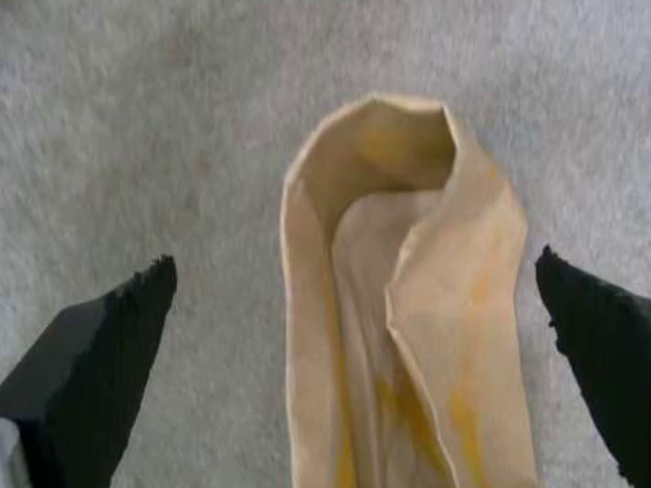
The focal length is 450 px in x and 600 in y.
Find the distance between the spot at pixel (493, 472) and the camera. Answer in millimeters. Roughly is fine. around 191 millimetres
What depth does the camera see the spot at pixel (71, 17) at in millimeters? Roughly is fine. around 262 millimetres
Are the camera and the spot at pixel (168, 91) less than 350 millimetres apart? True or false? true
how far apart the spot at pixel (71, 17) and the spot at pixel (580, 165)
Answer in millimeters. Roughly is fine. around 289 millimetres
